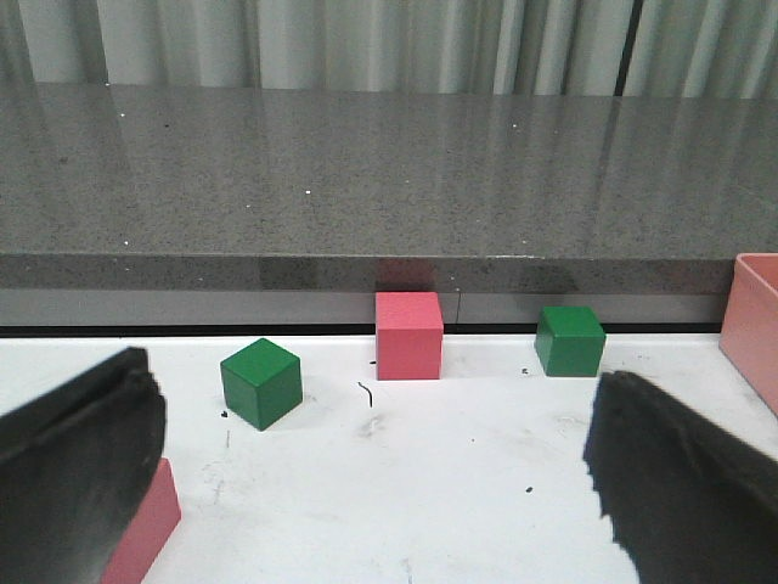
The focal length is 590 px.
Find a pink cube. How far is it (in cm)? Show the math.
Position in the image: (409, 321)
Edge pixels: (409, 292), (409, 378)
Size in pixels = 378 - 292 = 86 px
Actual size ≈ 8.1 cm
Distance from the camera = focal length · actual size / size in pixels = 590 · 8.1 / 86 = 55.6 cm
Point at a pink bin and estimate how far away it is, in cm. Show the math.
Position in the image: (749, 331)
Edge pixels: (748, 253), (748, 382)
Size in pixels = 382 - 253 = 129 px
Actual size ≈ 12.1 cm
Distance from the camera = focal length · actual size / size in pixels = 590 · 12.1 / 129 = 55.3 cm
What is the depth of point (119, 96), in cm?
101.6
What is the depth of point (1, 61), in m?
1.101
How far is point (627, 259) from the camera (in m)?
0.579
